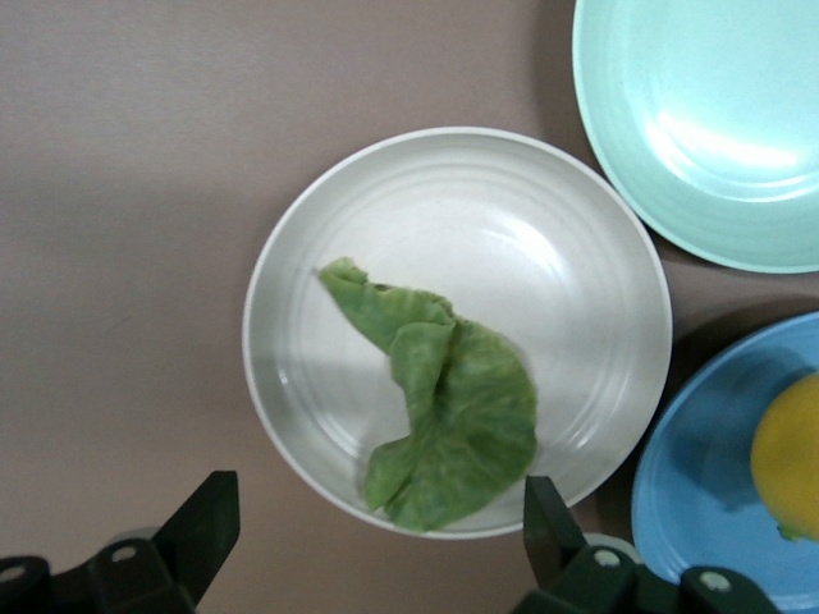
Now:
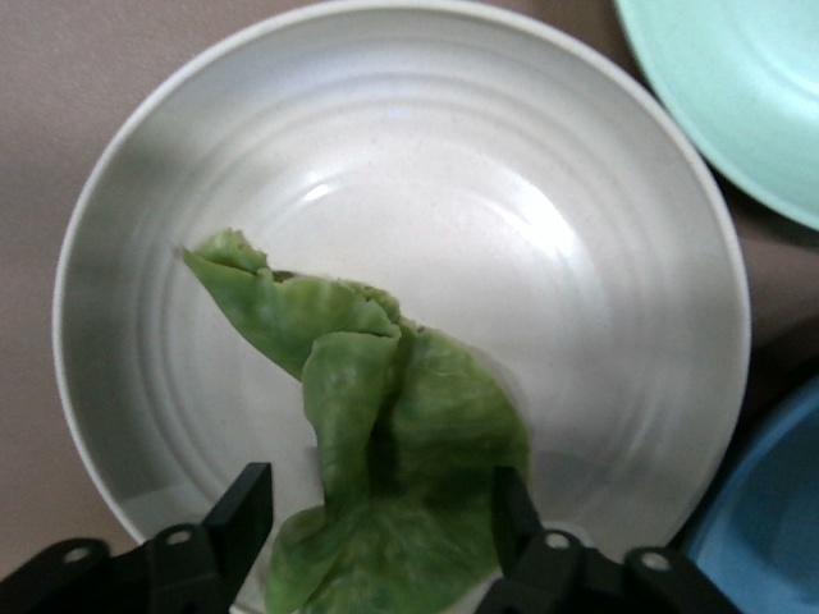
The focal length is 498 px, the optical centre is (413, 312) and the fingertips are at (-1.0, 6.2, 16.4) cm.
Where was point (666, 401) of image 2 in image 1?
[624, 370]
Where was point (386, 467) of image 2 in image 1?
[443, 410]
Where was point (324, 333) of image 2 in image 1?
[406, 323]
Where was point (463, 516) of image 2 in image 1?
[492, 447]
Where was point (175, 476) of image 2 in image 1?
[302, 417]
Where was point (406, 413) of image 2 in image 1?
[457, 375]
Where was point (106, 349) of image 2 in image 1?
[267, 334]
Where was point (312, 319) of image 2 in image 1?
[399, 314]
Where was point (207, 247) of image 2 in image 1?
[333, 268]
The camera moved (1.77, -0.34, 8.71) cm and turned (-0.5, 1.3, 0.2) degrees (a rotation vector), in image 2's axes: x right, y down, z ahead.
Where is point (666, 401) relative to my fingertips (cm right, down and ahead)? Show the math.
Match in image 1: (624, 370)
Lens distortion: small
Corrected for the turn = (624, 370) rotated by (0.5, -1.3, -0.2) degrees = (611, 364)
Disparity in x = 611 − 666 = -55 px
Pixels from centre = 611 − 413 = 198 px
Depth = (focal length × move right − pixels from centre × move ahead) ÷ disparity = (498 × 1.77 − 198 × 8.71) ÷ (-55) = (881.46 − 1724.58) ÷ (-55) = -843.12 ÷ (-55) = 15.3 cm
Right of the camera = (x − centre x) × depth ÷ focal length = (666 − 413) × 15.3 ÷ 498 = 7.8 cm
Down from the camera = (y − centre y) × depth ÷ focal length = (401 − 312) × 15.3 ÷ 498 = 2.7 cm
From the fingertips = (right, down, depth) − fingertips = (7.8, 2.7, 15.3) − (-1.0, 6.2, 16.4) = (8.8, -3.5, -1.1) cm
Between the fingers? no
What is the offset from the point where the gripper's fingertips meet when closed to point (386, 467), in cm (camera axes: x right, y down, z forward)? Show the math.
Match in image 1: (443, 410)
Lens distortion: small
Corrected for the turn = (443, 410) rotated by (0.5, -1.3, -0.2) degrees = (432, 405)
Disparity in y = 405 − 467 = -62 px
Pixels from centre = 405 − 312 = 93 px
Depth = (focal length × move down − pixels from centre × move ahead) ÷ disparity = (498 × (-0.34) − 93 × 8.71) ÷ (-62) = (-169.32 − 810.03) ÷ (-62) = -979.35 ÷ (-62) = 15.8 cm
Right of the camera = (x − centre x) × depth ÷ focal length = (386 − 413) × 15.8 ÷ 498 = -0.9 cm
Down from the camera = (y − centre y) × depth ÷ focal length = (467 − 312) × 15.8 ÷ 498 = 4.9 cm
From the fingertips = (right, down, depth) − fingertips = (-0.9, 4.9, 15.8) − (-1.0, 6.2, 16.4) = (0.1, -1.3, -0.6) cm
Between the fingers? maybe
